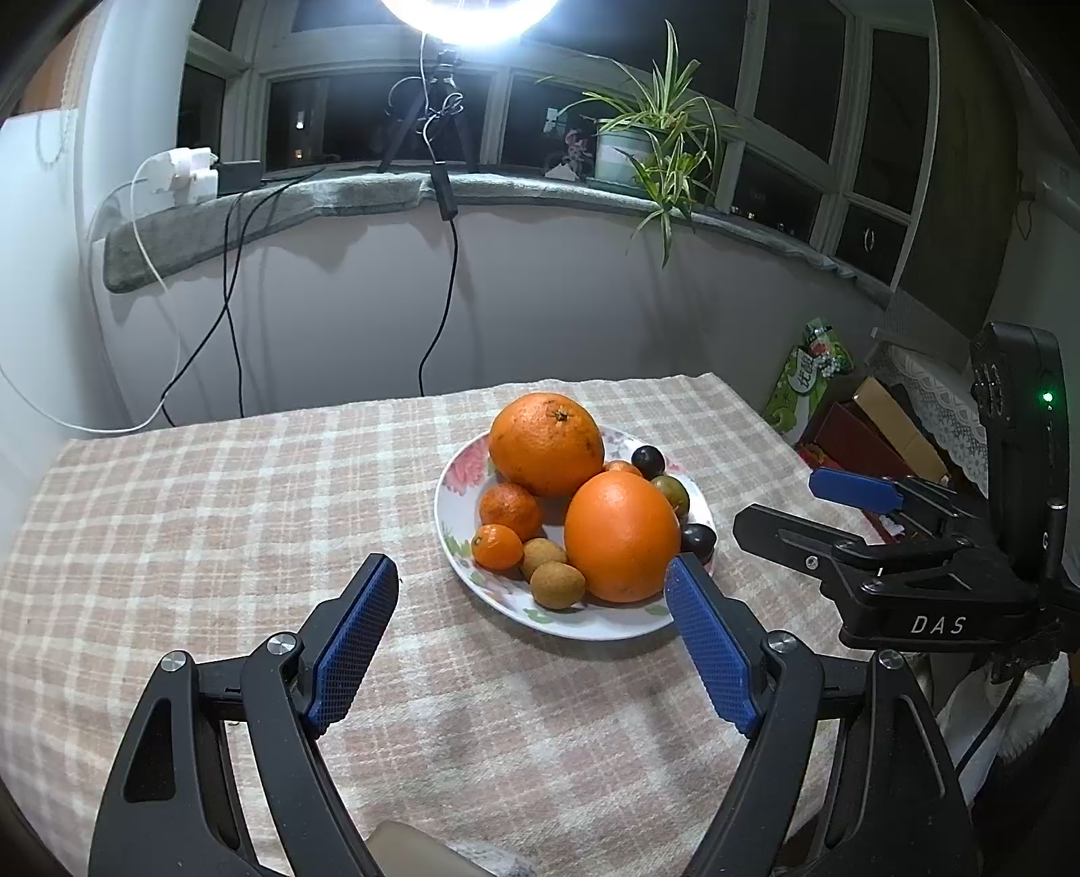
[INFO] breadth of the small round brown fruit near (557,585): 2.7 centimeters
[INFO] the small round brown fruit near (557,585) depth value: 19.5 centimeters
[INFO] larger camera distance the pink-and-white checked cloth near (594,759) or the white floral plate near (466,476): The white floral plate
